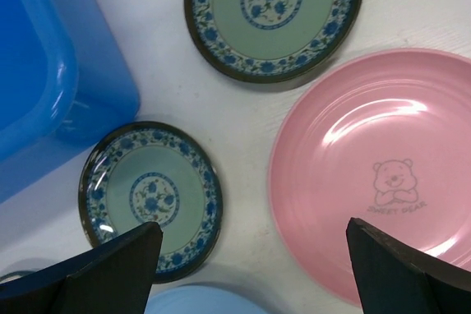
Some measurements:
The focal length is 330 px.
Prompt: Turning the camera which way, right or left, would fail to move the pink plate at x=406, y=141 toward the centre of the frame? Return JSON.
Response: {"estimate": "left"}

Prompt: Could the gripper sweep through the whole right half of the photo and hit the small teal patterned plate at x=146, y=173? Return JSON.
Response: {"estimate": "no"}

